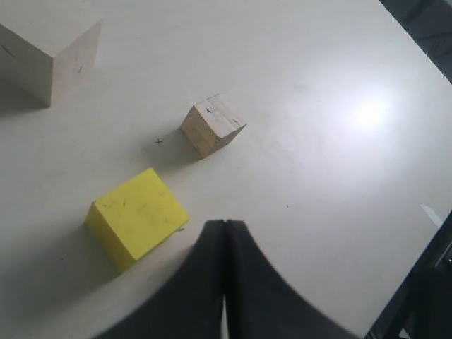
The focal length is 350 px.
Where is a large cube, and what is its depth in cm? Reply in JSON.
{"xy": [49, 37], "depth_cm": 31.6}
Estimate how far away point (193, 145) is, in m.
0.424
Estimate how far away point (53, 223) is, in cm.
31.9
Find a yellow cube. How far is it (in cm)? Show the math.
Pixel: (140, 213)
Opposite edges: (100, 243), (169, 189)
Apparent size = sqrt((169 - 100)^2 + (243 - 189)^2) = 88 px
True size ≈ 8.0 cm
Depth = focal length * true size / apparent size = 350 * 8.0 / 88 = 31.8 cm
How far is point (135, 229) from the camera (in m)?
0.287
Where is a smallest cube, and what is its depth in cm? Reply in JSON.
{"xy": [210, 125], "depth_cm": 38.6}
